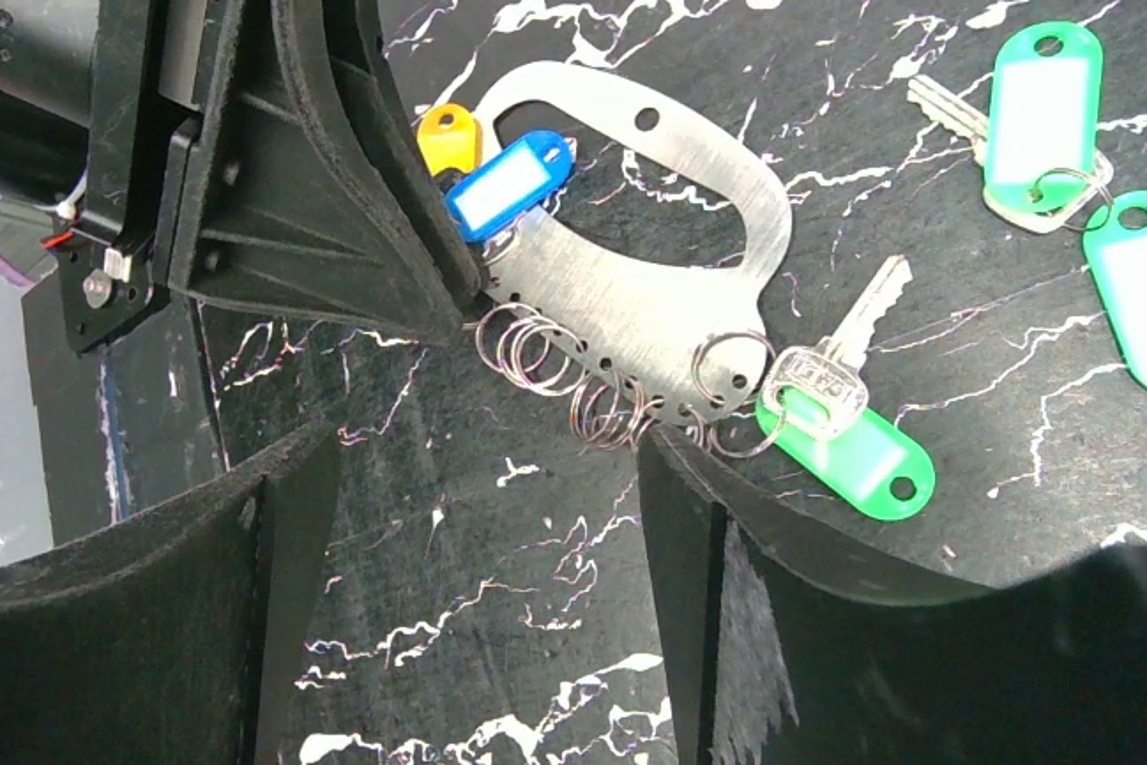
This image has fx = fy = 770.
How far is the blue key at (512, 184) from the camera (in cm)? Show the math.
Physical size ≈ 2.2 cm
Edge pixels: (493, 157), (530, 209)
Size in the image = √((530 − 493)² + (209 − 157)²) = 64 px
Distance from the camera = focal length × physical size ÷ size in the image = 770 × 2.2 ÷ 64 = 26.5 cm
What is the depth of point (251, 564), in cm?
9.9
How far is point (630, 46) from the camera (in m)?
0.25
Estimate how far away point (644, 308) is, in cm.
23.4
